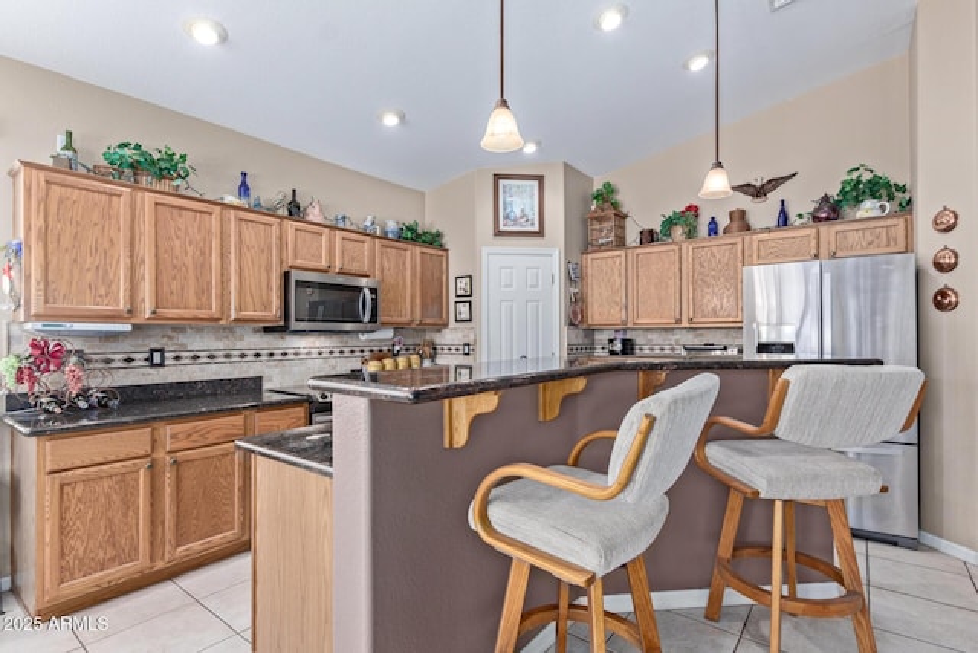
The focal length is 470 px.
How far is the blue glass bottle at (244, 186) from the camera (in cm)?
342.8
